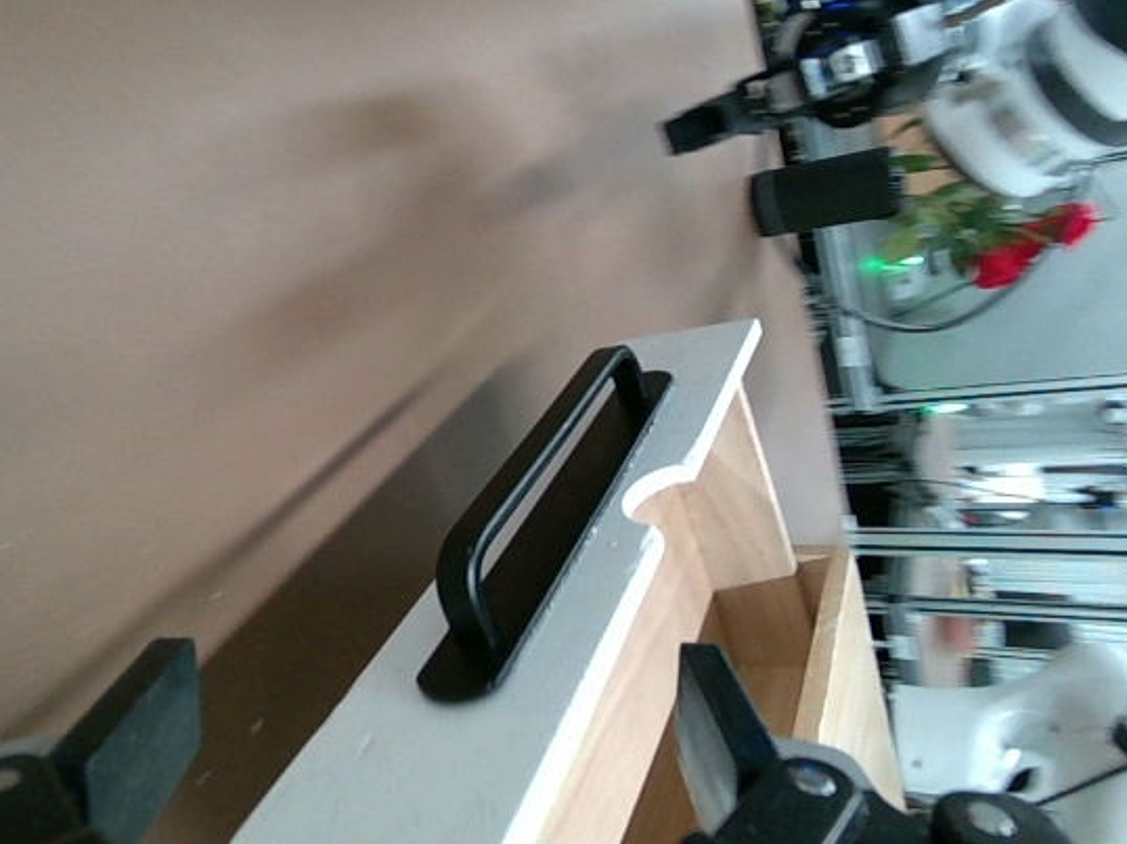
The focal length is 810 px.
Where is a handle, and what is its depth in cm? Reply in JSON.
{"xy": [482, 639], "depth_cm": 22.1}
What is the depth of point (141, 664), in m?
0.137
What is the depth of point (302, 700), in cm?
37.9
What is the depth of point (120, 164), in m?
0.329
